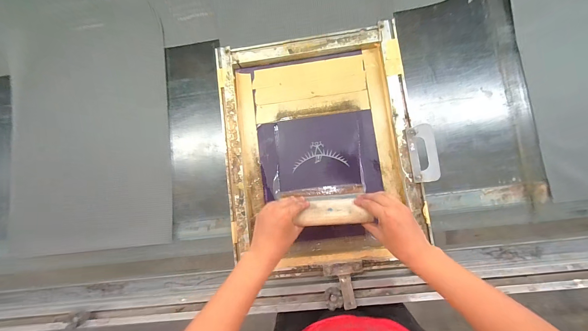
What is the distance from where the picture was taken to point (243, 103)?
0.614 m

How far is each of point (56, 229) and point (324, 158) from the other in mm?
814

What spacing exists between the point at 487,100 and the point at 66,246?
3.980ft

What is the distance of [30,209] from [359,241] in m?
0.854

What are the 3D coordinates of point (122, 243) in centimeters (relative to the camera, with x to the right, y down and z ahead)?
(-65.2, 29.8, 97.6)

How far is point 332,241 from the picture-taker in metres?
0.574

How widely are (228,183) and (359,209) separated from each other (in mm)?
292

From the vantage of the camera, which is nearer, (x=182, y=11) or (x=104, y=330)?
(x=182, y=11)

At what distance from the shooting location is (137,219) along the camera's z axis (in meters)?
1.015

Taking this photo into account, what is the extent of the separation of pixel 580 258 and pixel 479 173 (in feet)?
0.742

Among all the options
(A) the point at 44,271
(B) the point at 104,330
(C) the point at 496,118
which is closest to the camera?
(C) the point at 496,118

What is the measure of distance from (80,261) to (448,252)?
109.2cm

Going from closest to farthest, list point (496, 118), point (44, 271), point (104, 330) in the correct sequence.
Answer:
point (496, 118), point (44, 271), point (104, 330)

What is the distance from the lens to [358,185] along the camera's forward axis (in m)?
0.572

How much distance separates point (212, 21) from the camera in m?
0.635

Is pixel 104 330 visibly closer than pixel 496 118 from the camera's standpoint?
No

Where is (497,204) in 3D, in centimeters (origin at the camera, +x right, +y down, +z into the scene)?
(43.2, 8.3, 54.7)

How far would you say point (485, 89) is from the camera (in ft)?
1.857

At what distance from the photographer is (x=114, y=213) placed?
931 millimetres

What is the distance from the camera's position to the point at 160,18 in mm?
636

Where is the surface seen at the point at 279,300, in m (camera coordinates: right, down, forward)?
(-0.031, 0.289, 0.549)

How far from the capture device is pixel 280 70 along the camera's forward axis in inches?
24.12

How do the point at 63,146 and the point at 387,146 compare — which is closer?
the point at 387,146
